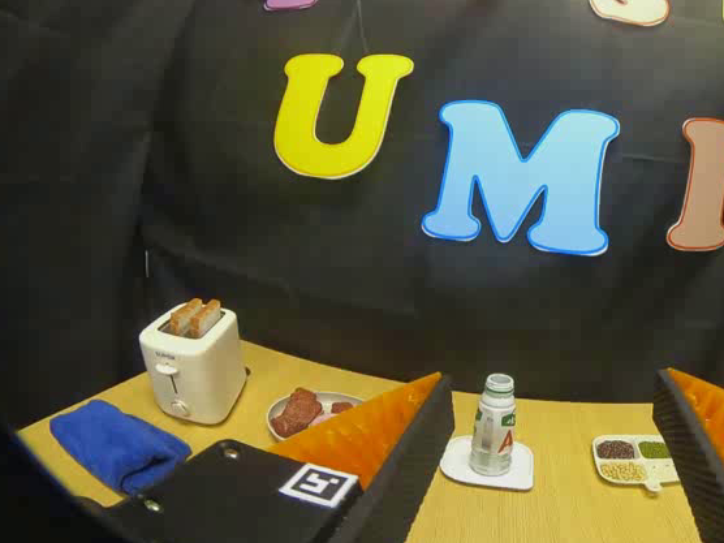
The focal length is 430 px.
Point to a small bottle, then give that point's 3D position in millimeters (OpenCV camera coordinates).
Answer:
[492, 425], at (149, 234, 513)

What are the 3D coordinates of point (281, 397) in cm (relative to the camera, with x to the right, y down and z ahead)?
(-15.4, 23.8, 69.3)

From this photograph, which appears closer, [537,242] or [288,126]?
[537,242]

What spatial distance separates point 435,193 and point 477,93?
21.3cm

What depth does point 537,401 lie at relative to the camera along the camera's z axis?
0.739m

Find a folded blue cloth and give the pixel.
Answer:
(116, 448)

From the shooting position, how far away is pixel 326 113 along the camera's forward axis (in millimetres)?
769

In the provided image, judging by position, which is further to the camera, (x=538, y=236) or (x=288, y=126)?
(x=288, y=126)

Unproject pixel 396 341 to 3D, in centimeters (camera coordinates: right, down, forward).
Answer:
(5.8, 15.0, 80.6)

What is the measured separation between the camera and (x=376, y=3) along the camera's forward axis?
694 mm

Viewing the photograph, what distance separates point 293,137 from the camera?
2.634 feet

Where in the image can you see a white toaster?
[190, 362]

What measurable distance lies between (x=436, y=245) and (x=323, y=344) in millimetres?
336

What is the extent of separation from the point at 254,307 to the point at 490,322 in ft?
1.636

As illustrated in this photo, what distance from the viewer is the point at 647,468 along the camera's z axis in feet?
1.585

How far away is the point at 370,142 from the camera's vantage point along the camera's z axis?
29.24 inches

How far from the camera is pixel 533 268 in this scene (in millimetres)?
681

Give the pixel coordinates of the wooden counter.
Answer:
[550,539]

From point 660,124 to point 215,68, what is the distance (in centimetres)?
96.0

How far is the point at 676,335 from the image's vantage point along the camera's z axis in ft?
1.999

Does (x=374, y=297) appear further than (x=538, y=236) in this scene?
Yes

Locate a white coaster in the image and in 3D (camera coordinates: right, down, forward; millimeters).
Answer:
(461, 470), at (107, 331, 550)
